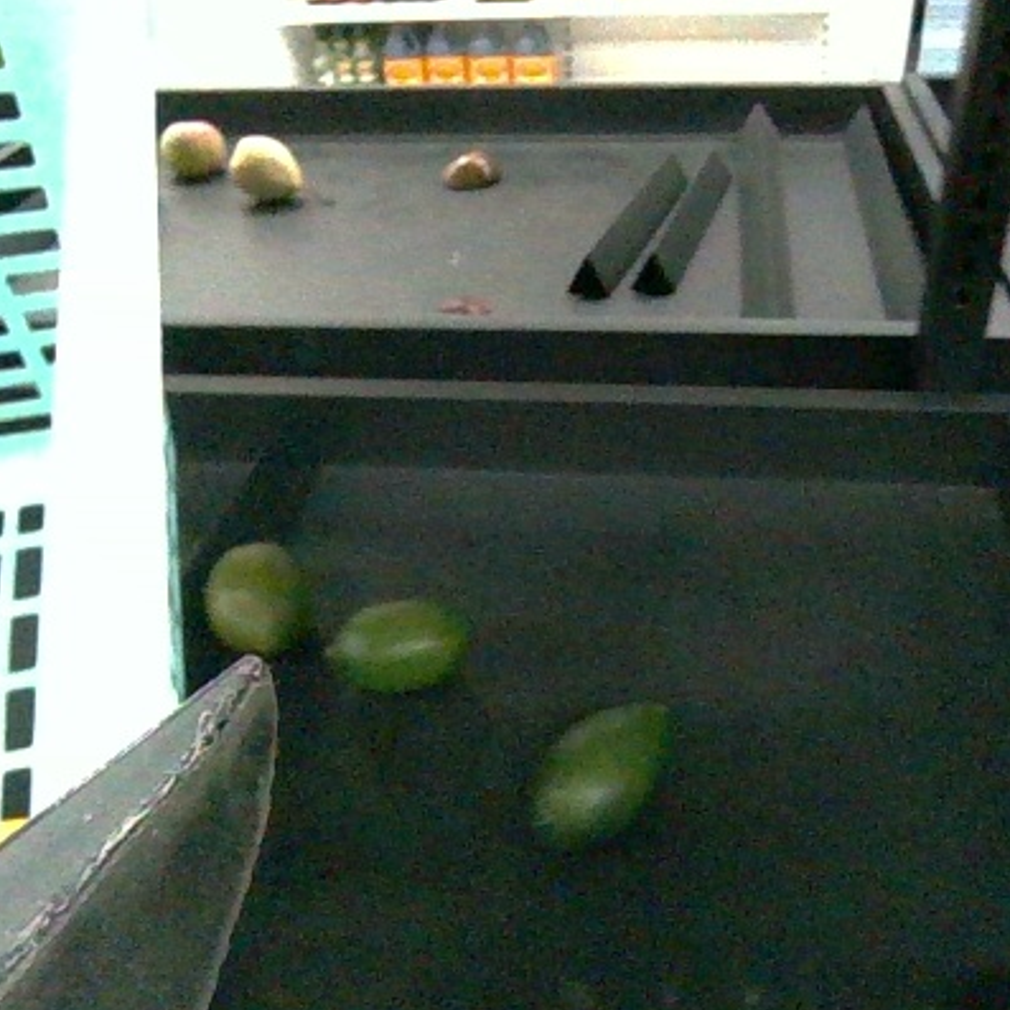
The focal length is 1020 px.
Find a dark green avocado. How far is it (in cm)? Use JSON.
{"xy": [601, 772], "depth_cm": 54.8}
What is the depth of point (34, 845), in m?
0.07
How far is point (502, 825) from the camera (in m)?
0.57
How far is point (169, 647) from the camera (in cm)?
16.9
